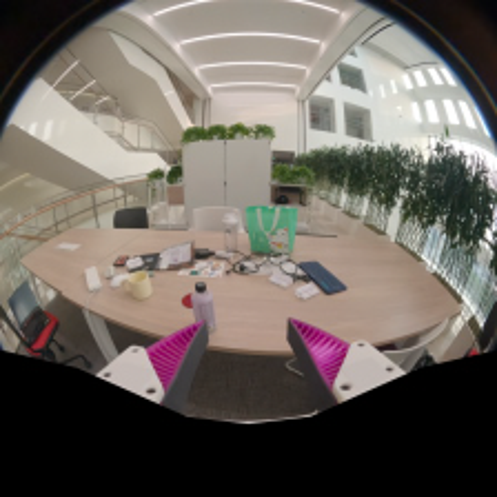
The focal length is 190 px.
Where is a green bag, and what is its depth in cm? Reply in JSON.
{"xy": [271, 229], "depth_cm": 106.1}
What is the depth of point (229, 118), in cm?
659.6
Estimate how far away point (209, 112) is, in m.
6.514
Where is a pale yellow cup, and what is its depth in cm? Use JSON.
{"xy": [136, 285], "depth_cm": 65.0}
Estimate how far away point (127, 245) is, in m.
1.198
